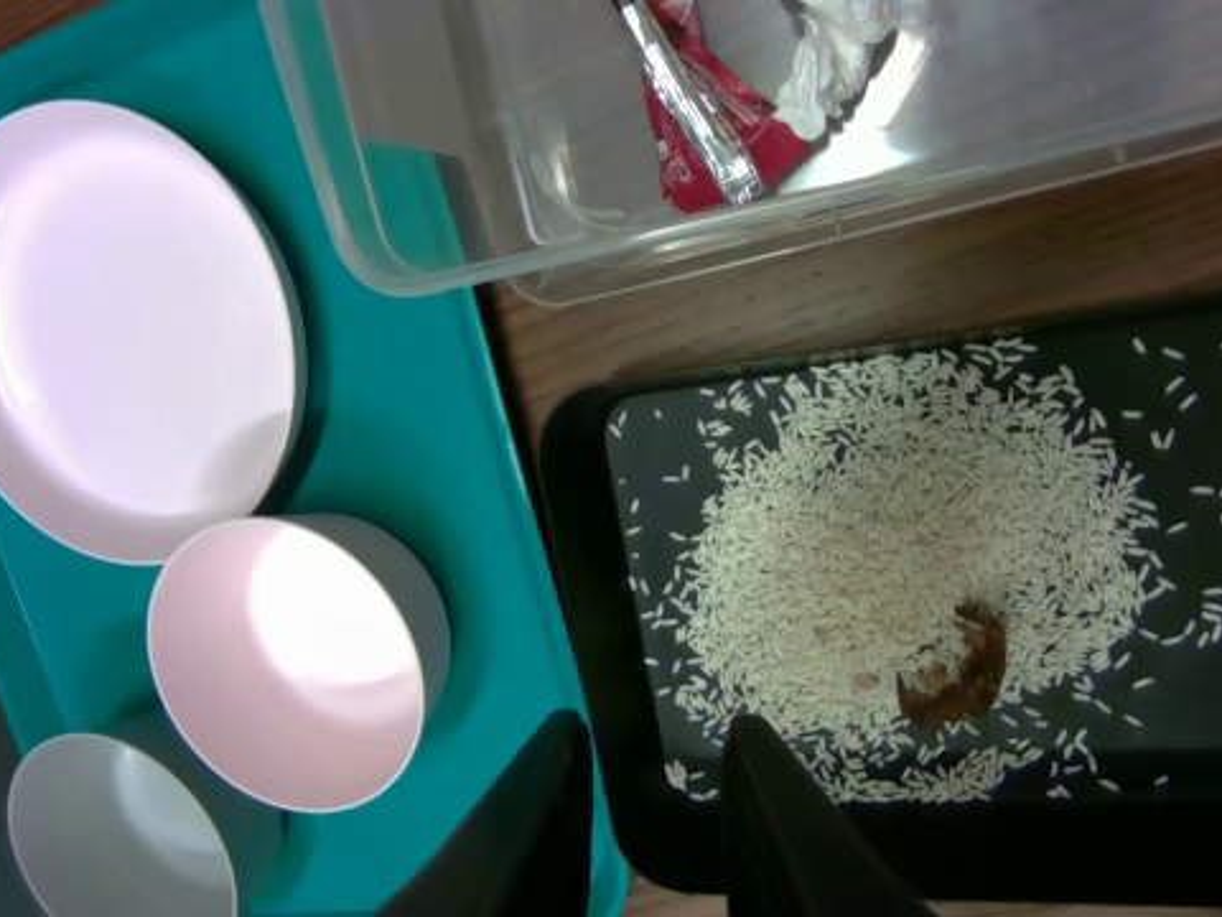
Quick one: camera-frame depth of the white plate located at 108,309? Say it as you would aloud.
Three hundred forty-eight millimetres

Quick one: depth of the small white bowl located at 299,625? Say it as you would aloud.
Three hundred fifty-one millimetres

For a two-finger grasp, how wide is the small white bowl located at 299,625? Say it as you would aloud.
One hundred twenty millimetres

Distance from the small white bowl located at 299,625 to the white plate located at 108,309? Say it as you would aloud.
One hundred fifty-seven millimetres

